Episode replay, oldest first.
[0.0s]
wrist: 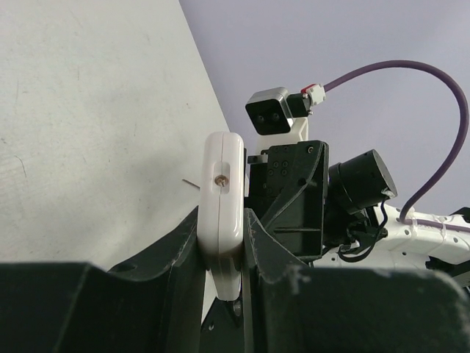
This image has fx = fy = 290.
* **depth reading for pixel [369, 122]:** 72 centimeters
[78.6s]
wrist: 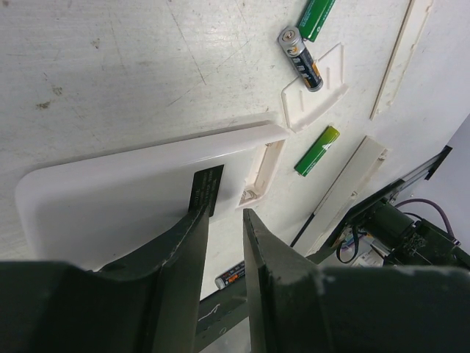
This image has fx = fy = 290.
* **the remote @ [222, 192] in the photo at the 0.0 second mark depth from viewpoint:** 11 centimeters
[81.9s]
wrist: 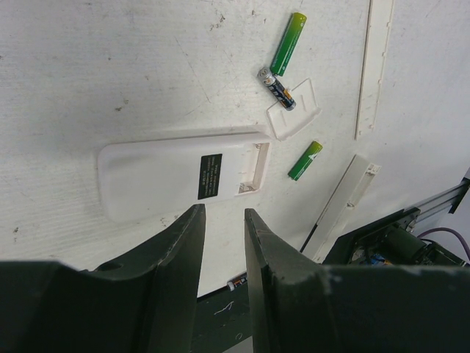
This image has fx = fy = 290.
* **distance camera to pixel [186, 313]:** 10 centimeters
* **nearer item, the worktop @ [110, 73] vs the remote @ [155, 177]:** The worktop
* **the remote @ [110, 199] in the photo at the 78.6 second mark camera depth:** 11 centimeters
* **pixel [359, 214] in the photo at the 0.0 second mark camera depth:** 33 centimeters
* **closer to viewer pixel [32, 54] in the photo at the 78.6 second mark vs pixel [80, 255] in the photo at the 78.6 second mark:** Pixel [32, 54] in the photo at the 78.6 second mark
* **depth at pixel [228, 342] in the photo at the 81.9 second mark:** 40 centimeters
